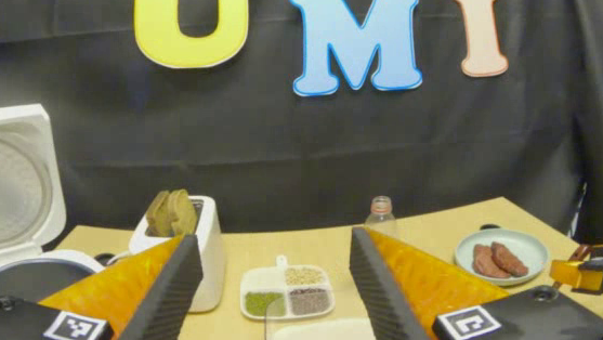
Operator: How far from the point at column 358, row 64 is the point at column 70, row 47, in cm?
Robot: 80 centimetres
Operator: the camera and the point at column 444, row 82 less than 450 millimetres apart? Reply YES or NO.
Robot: NO
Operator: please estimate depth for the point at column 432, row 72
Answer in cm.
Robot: 89 centimetres
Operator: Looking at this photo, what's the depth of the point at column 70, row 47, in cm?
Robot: 73 centimetres
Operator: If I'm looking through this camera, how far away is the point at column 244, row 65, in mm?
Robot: 841 millimetres
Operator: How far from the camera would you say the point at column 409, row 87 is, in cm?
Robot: 90 centimetres
